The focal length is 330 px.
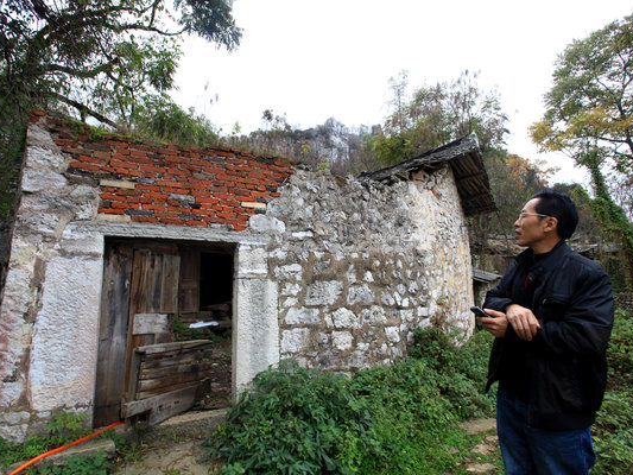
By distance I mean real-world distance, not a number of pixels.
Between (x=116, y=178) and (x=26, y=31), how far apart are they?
234 cm

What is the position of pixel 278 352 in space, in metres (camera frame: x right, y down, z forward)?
(-0.43, 1.30, 3.75)

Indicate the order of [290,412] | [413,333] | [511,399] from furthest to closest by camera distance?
[413,333]
[290,412]
[511,399]

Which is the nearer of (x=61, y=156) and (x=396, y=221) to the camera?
(x=61, y=156)

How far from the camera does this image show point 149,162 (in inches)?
137

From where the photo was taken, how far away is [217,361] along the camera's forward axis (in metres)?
5.88

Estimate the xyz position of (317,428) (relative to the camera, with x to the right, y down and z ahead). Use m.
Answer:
(0.01, 1.72, 2.99)

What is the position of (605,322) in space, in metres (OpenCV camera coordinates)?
(1.31, 0.38, 1.48)

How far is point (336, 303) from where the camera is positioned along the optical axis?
4.16 meters

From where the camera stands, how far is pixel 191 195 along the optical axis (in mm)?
3572

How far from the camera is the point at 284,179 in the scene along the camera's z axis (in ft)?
13.4

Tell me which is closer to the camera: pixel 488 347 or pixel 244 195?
pixel 244 195

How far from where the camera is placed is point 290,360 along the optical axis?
3.63m

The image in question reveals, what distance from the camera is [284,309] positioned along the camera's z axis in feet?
12.6

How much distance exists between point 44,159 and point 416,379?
4.61 meters

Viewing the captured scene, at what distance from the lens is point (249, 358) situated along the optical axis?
3592 mm

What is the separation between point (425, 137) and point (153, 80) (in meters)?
10.7

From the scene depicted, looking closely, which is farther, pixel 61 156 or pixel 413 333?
pixel 413 333

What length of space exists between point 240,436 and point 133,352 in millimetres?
1449

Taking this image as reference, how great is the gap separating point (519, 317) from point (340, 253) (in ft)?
9.06

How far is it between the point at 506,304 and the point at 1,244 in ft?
52.8

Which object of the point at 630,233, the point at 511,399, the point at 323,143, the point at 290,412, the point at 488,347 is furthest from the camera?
the point at 323,143

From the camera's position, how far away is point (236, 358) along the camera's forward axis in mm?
3541
